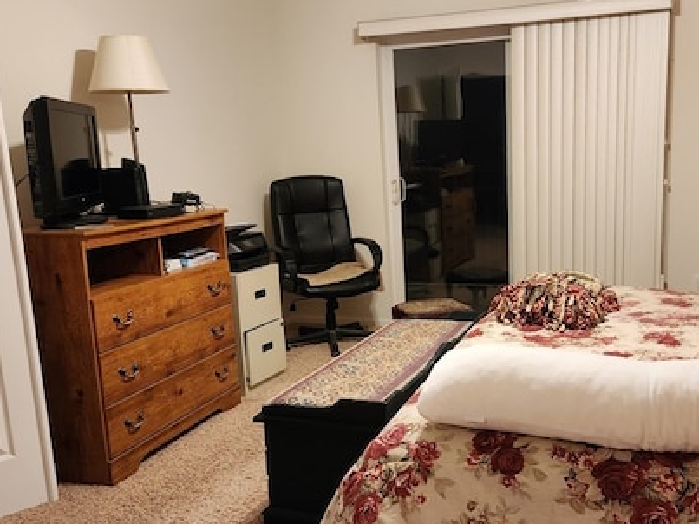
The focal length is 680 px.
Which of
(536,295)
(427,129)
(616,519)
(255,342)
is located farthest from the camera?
(427,129)

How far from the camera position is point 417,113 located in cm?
445

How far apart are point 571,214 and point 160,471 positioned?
8.75ft

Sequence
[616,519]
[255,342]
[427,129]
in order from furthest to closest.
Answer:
[427,129] > [255,342] > [616,519]

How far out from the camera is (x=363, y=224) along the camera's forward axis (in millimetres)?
4586

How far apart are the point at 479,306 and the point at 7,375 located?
2924mm

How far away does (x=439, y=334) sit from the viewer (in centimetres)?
261

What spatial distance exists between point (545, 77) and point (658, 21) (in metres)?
0.66

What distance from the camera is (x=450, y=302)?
12.4 feet

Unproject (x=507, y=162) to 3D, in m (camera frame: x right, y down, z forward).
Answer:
(1.00, -0.63, 4.24)

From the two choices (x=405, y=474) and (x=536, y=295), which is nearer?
(x=405, y=474)

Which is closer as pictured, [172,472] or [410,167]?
[172,472]

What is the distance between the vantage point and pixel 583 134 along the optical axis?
388 centimetres

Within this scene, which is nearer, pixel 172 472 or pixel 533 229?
pixel 172 472

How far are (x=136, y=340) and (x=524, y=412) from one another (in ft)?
6.01

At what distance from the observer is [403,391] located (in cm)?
208

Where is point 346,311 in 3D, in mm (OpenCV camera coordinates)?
(-16, 344, 4728)

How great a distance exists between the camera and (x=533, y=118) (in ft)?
13.1

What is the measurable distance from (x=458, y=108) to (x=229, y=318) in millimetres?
2029

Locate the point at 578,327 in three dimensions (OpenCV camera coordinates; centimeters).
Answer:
(76, 21, 218)

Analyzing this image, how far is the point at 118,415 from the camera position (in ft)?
8.74

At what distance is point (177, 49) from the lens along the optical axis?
3.82 m

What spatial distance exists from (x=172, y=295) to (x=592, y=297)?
1.72 metres
